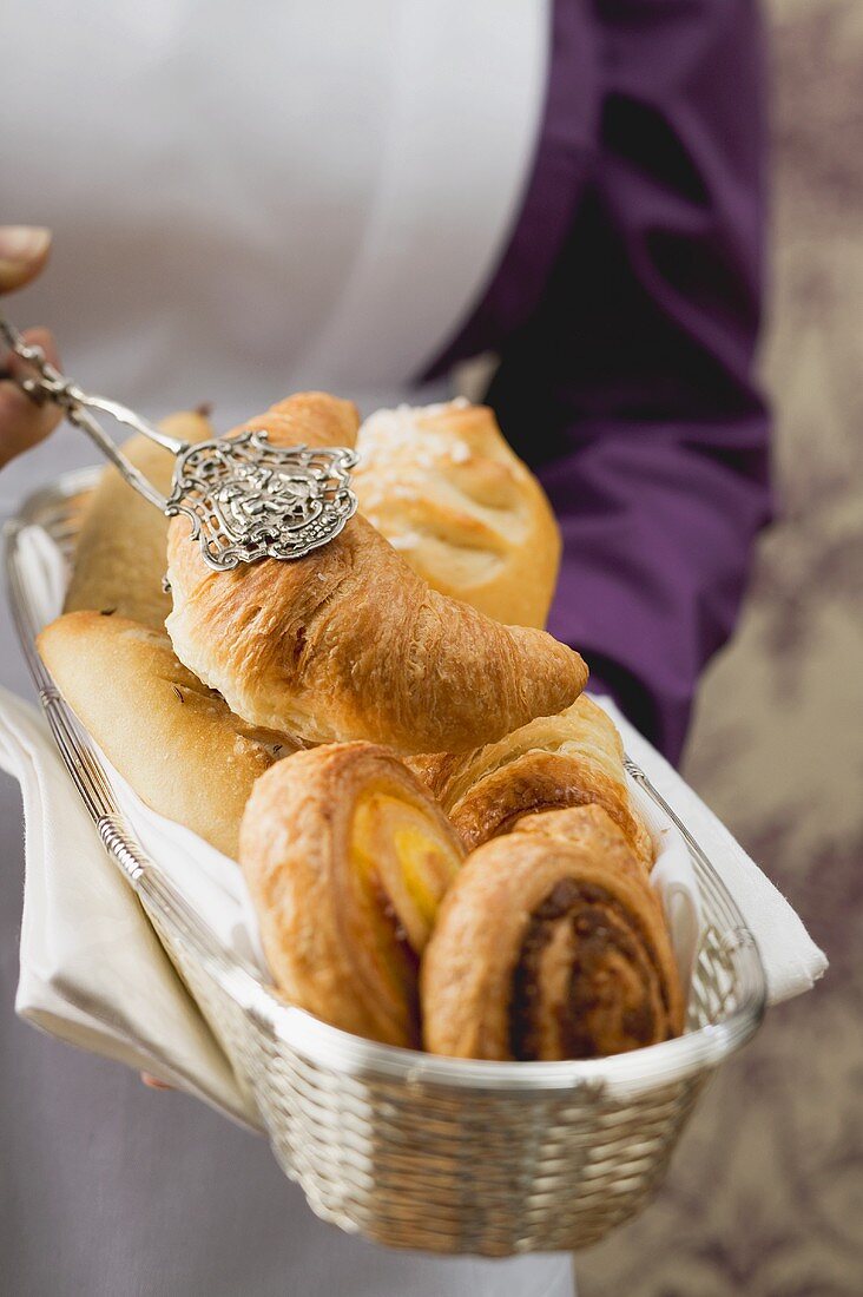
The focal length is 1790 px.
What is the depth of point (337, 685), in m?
0.476
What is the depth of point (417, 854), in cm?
44.0
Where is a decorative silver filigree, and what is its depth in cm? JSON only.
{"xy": [261, 498], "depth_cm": 50.6}
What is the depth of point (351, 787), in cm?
42.9
